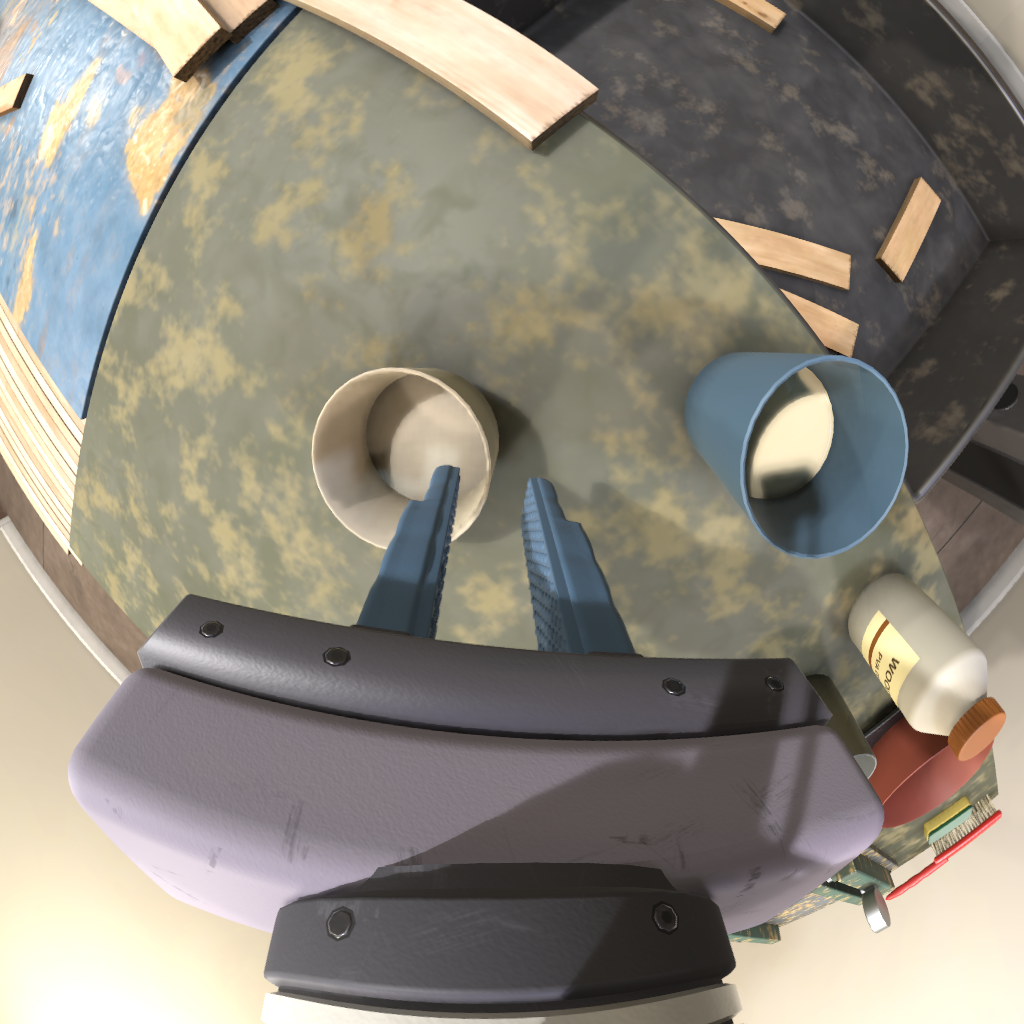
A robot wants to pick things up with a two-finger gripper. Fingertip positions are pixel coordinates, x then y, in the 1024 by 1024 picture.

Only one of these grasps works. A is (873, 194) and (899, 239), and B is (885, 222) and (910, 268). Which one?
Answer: B

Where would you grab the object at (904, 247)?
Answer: [[889, 204], [920, 259]]

